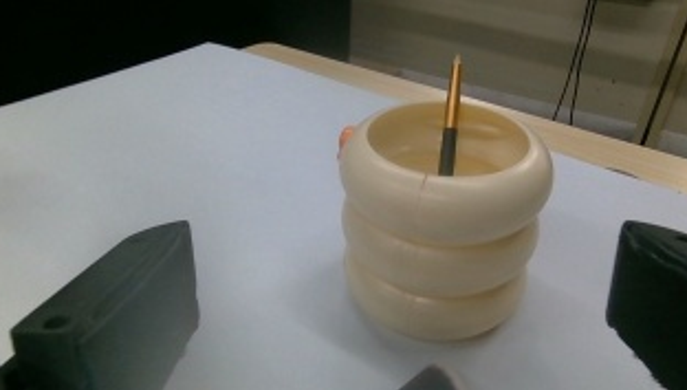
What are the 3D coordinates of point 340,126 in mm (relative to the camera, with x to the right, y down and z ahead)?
(-2, -65, 460)

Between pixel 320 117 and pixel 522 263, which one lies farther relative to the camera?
pixel 320 117

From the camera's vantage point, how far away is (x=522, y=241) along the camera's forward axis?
22.1 centimetres

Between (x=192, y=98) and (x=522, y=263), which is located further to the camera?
(x=192, y=98)

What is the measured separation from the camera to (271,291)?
0.28 meters

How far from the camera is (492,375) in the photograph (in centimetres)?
23.1

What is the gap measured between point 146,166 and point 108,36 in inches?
30.92

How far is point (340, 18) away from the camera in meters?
1.44

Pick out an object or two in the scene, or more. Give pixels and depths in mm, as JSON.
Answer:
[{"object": "holder", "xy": [441, 234], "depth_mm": 202}]

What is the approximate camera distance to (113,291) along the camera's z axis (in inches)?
2.71

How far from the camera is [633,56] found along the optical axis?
4.287 ft

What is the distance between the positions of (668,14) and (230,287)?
4.606ft

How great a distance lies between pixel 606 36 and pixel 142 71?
4.117ft

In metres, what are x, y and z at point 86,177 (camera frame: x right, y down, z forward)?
(-0.208, -0.014, 0.396)

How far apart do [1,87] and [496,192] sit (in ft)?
3.52

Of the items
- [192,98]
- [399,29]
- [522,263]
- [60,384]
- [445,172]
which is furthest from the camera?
[399,29]

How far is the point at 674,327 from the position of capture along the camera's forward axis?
0.07 meters

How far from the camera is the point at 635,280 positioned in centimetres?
8.4
